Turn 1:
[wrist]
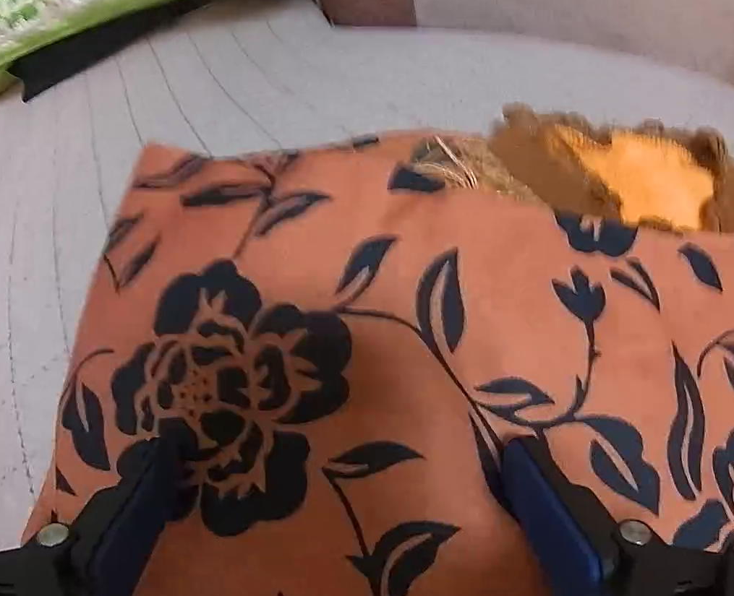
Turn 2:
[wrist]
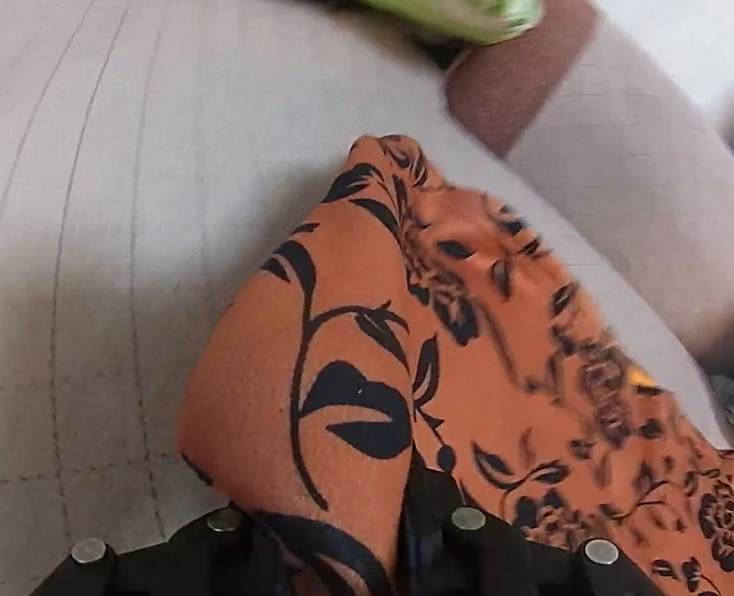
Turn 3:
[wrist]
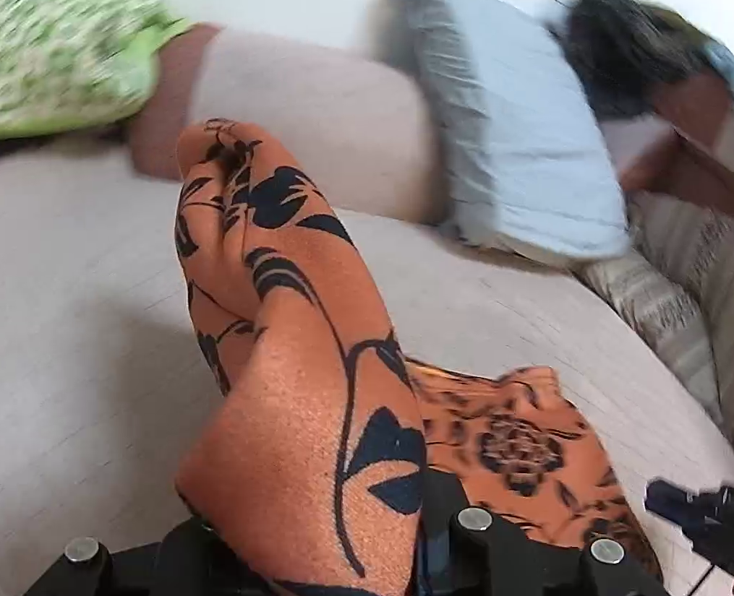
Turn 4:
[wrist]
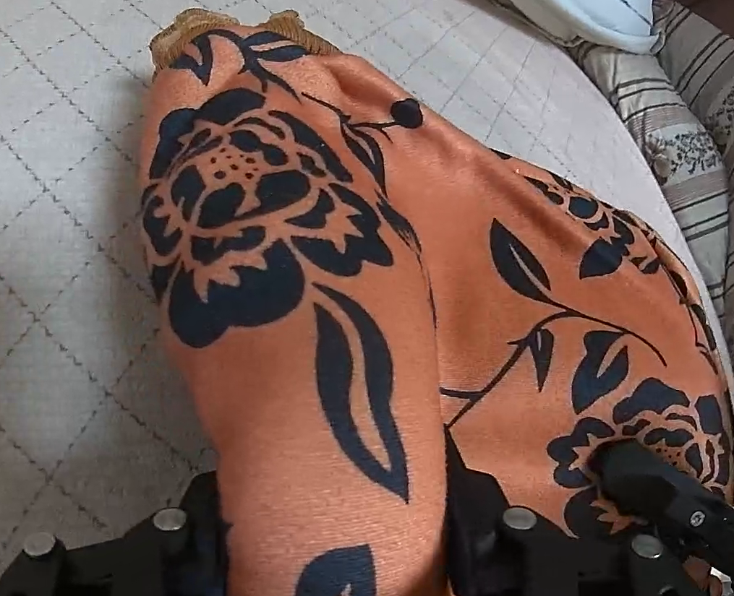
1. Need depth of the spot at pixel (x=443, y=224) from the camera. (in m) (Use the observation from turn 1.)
0.137 m
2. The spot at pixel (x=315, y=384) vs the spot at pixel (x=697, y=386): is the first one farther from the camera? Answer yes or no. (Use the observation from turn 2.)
no
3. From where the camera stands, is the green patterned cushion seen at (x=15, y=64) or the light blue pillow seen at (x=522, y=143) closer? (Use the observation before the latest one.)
the green patterned cushion
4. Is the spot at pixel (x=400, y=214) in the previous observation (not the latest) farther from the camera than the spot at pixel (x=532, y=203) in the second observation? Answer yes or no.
yes
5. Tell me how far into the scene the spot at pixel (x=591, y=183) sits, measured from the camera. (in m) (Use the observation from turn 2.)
0.470 m
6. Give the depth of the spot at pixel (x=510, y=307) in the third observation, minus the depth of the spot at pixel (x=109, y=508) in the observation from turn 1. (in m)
0.547 m
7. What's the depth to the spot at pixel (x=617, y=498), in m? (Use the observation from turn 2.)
0.226 m
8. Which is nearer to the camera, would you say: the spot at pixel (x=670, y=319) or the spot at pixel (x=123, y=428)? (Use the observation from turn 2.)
the spot at pixel (x=123, y=428)
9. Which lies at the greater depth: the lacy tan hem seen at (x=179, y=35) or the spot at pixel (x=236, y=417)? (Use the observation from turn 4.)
the lacy tan hem seen at (x=179, y=35)
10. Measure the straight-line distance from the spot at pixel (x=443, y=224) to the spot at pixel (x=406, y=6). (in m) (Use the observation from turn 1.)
0.317 m
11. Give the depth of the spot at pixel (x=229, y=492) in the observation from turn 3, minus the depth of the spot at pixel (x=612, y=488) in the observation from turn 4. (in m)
-0.058 m
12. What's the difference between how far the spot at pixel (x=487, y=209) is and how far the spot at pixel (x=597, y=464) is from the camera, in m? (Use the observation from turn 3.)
0.292 m
